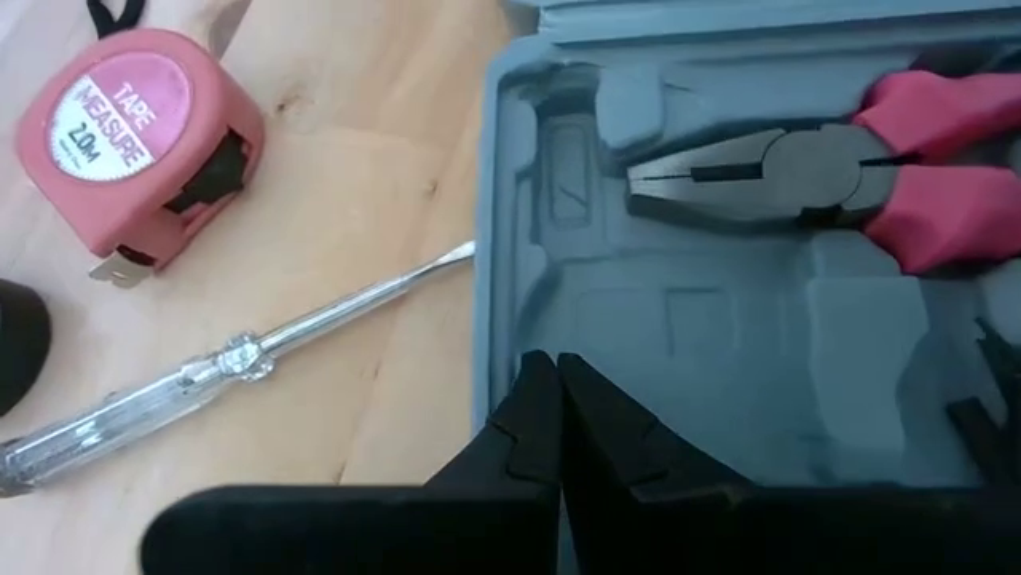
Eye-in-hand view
Input: After a vertical flip of this frame, where would the tape measure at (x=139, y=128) appear: right or left? Format: JSON
Output: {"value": "left"}
Input: Would the tape measure be on the right or left hand side of a person facing the camera head-on? Format: JSON
Output: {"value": "right"}
